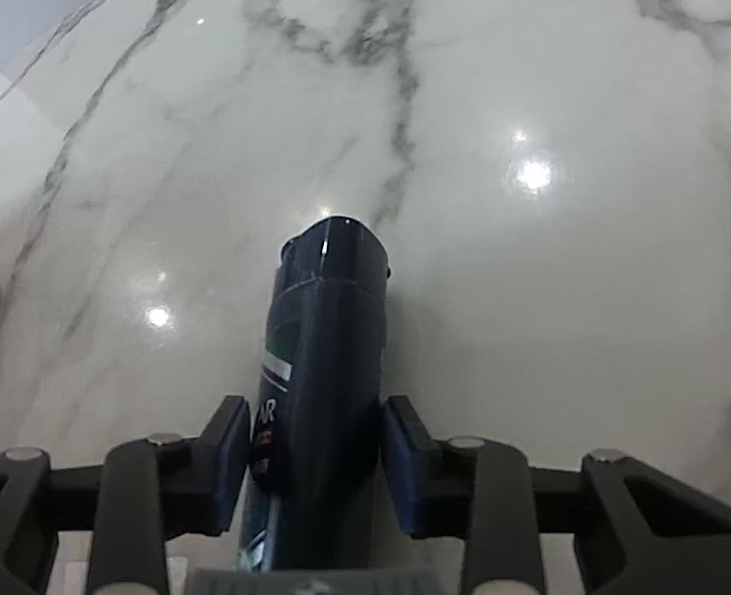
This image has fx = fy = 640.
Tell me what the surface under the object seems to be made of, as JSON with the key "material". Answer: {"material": "polished marble or a marble-look material"}
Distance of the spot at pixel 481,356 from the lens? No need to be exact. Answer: 17 cm
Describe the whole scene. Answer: A dark bottle with a glossy cap and partly visible label lies between the black jaws of a gripper. The pale, shiny surface around it has grey veins and reflects several bright lights.
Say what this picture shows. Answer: A black two-fingered gripper is positioned around a dark, capped bottle lying on a glossy, marble-patterned surface.
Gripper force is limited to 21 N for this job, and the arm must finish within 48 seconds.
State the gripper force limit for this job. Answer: The gripper force limit is 21 N.
